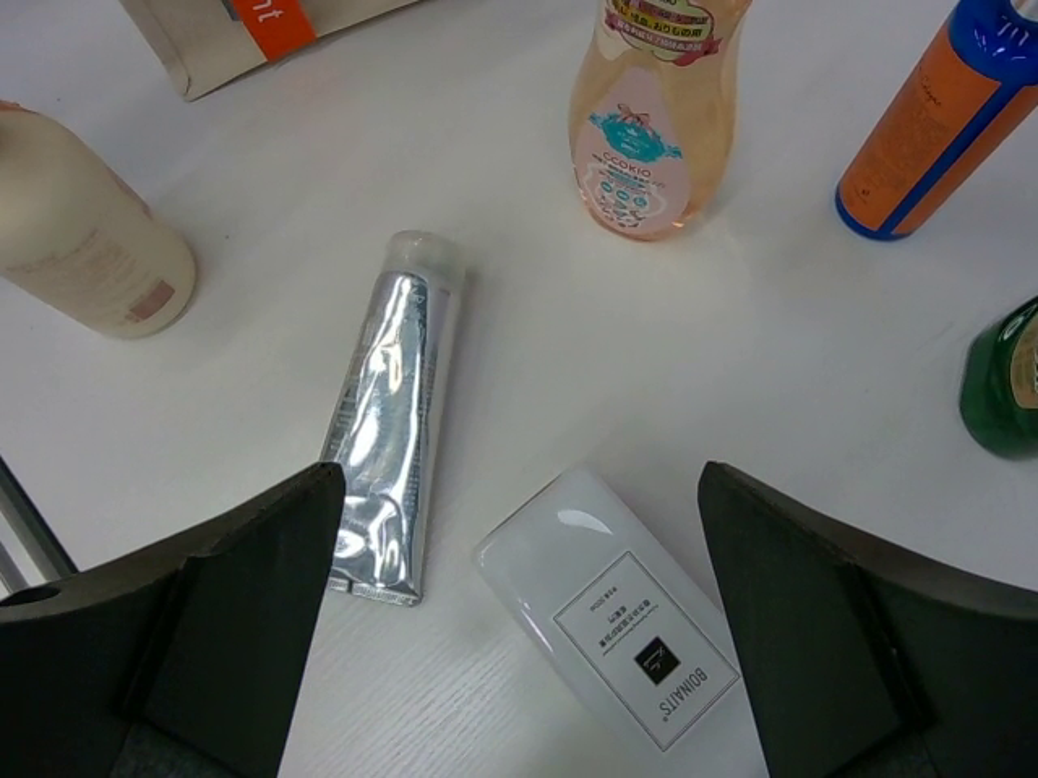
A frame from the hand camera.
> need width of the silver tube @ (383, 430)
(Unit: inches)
2.2 in
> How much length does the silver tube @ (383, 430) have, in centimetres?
19.8 cm
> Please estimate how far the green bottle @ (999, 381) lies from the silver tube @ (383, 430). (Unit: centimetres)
32.1 cm
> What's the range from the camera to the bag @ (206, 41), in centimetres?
42.1 cm
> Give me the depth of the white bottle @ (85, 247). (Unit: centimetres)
31.1 cm
